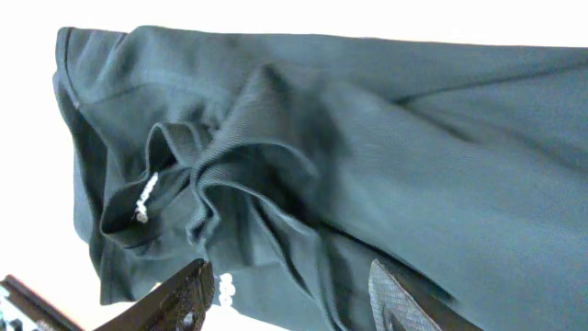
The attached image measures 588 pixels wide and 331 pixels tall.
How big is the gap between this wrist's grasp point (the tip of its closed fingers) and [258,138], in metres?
0.063

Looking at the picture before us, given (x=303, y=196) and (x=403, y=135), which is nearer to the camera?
(x=403, y=135)

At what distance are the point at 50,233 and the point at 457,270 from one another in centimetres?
42.0

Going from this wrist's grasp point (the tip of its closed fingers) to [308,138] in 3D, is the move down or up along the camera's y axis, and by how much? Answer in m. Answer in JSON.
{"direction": "up", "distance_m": 0.049}

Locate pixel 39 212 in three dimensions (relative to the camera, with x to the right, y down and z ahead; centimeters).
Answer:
(-30.0, 5.8, 35.1)

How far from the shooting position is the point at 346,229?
6.61 inches

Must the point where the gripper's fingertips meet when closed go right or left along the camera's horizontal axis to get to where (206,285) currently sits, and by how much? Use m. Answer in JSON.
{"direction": "left", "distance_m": 0.027}

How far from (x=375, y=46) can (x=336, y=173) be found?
0.070 m

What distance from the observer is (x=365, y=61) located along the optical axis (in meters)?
0.161

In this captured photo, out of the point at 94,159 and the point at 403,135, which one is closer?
the point at 403,135

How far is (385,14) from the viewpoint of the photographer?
154 millimetres

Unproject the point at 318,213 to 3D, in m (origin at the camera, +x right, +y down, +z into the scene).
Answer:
(0.016, 0.028, 0.172)

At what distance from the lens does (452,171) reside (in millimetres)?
138

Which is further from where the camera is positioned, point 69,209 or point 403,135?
point 69,209

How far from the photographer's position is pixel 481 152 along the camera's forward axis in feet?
0.441

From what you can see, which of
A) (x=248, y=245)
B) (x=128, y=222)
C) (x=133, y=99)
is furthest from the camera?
(x=128, y=222)

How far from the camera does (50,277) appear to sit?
1.226 ft

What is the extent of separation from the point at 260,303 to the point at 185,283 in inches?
5.76

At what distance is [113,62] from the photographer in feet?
0.639

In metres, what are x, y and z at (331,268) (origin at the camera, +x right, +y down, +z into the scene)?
(0.022, 0.057, 0.165)

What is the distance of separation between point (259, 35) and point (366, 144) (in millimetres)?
95

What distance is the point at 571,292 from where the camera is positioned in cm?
12.6

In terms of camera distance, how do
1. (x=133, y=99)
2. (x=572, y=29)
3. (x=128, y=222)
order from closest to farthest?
(x=572, y=29), (x=133, y=99), (x=128, y=222)

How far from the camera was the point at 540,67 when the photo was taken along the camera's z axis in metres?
0.131

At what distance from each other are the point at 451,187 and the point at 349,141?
0.053m

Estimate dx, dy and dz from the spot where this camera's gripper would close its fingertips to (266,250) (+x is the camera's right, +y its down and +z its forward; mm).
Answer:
(-15, 18, 87)

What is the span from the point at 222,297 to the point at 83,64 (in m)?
0.193
